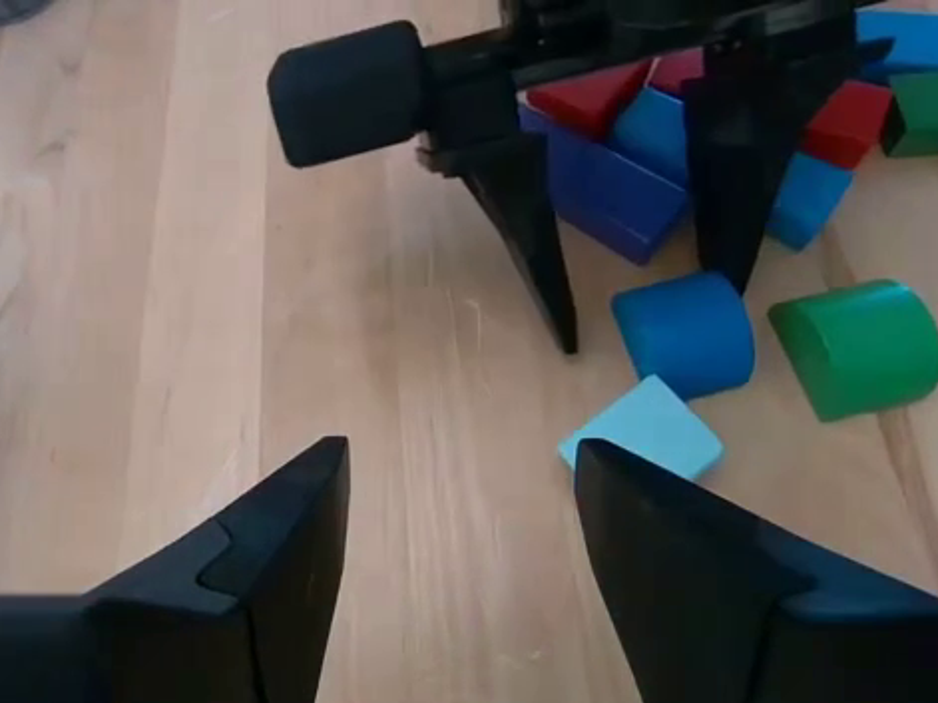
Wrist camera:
### If the goal is to get the blue block at (648, 421) nearer the photo's vertical midline, should I tap its left or right side?
right

### If something struck the green cylinder block at (861, 339) on its left as seen in the photo, would the green cylinder block at (861, 339) move toward the edge or the middle of the frame?
the edge

### If a printed copy of the photo were rotated by 180 degrees once, where would the blue block at (648, 421) be, right or left?
left

### To drag a selection box from the center of the blue cylinder at (684, 315) to the center of the blue block at (648, 421) in top-origin pixel coordinates, would the y displacement be positive or negative?
positive

